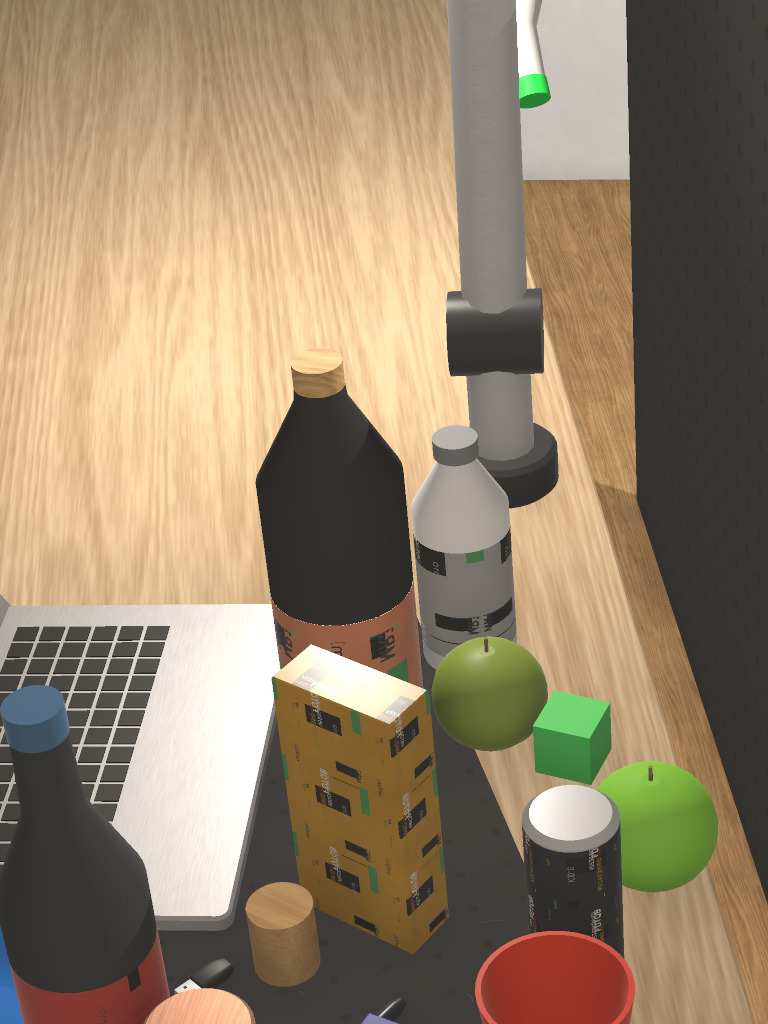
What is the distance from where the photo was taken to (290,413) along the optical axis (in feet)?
4.233

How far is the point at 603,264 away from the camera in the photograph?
13.068 ft

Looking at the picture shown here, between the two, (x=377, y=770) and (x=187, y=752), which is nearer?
(x=377, y=770)

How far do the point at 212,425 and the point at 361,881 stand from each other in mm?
620

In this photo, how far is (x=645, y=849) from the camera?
4.260 ft

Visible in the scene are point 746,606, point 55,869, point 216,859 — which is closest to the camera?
point 55,869

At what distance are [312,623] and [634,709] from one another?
10.65 inches

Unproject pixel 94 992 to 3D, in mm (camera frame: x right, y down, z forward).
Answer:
(-143, 237, 1099)

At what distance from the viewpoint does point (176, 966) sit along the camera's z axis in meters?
1.318

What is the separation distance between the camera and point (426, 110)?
233.9 cm

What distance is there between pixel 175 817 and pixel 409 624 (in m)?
0.201

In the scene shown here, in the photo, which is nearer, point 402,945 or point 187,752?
point 402,945

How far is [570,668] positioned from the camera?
1.529 meters

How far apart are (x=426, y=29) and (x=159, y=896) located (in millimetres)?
1424

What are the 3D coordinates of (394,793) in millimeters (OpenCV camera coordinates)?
(6, 157, 1242)

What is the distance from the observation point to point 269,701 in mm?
1502

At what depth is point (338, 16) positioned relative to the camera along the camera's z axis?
101.73 inches
